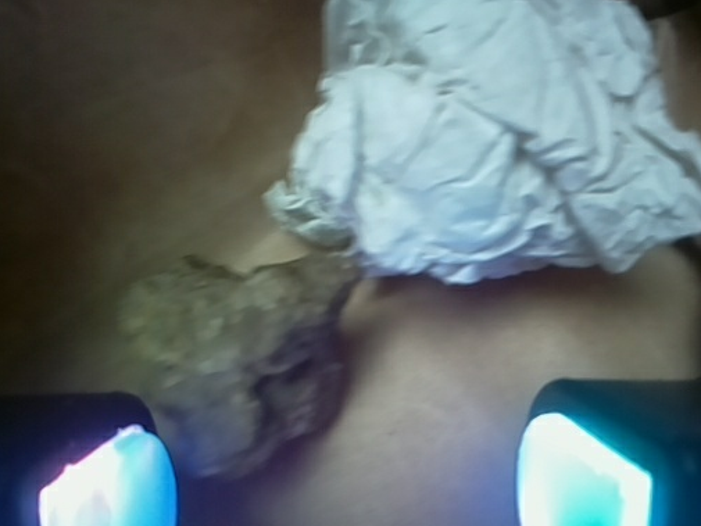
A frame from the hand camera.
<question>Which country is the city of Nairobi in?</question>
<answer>Nairobi is in Kenya.</answer>
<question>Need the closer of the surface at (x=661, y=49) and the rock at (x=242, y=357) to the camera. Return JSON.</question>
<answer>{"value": "rock at (x=242, y=357)"}</answer>
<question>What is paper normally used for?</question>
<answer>Writing, wrapping or wiping</answer>
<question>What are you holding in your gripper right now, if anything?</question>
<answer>I'm not holding anything; my fingers are apart with nothing between them.</answer>
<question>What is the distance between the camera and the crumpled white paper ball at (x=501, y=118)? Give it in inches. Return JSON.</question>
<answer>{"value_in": 2.0}</answer>
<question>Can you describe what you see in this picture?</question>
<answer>A lumpy brown-grey object that looks like a rock and a crumpled white paper-like material lie on a brownish surface, with my two gripper fingertips glowing brightly at the bottom corners.</answer>
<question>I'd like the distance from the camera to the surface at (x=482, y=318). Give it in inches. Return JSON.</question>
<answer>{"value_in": 3.1}</answer>
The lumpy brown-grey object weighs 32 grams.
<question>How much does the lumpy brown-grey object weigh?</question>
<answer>It weighs 32 grams.</answer>
